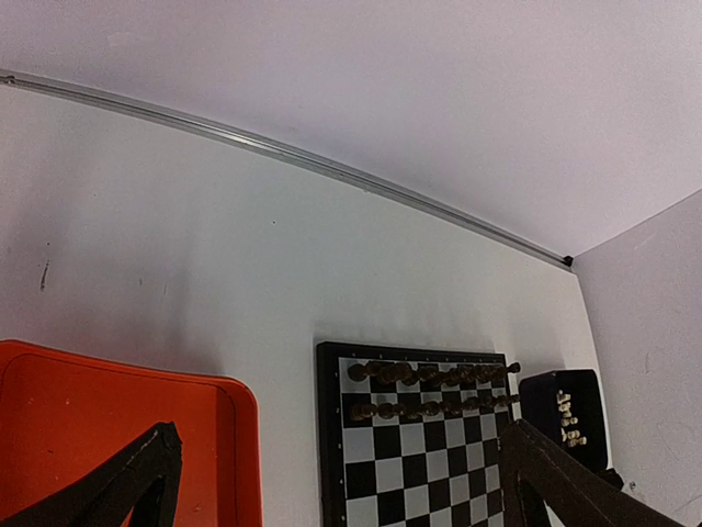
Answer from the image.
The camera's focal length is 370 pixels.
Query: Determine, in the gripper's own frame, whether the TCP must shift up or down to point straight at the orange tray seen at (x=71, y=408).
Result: Down
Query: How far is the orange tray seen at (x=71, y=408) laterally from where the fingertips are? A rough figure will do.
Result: Left 19 cm
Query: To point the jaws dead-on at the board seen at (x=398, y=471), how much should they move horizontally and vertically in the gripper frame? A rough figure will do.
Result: Right 5 cm and down 22 cm
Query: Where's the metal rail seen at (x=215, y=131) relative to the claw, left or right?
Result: Left
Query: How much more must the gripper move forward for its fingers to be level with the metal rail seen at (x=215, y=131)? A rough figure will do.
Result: 35 cm
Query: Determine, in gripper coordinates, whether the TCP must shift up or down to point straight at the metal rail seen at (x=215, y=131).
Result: Up
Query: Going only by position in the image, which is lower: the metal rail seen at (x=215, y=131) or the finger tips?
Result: The finger tips
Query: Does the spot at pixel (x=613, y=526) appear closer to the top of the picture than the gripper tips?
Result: No
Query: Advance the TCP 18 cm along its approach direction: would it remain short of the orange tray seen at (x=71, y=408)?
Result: No
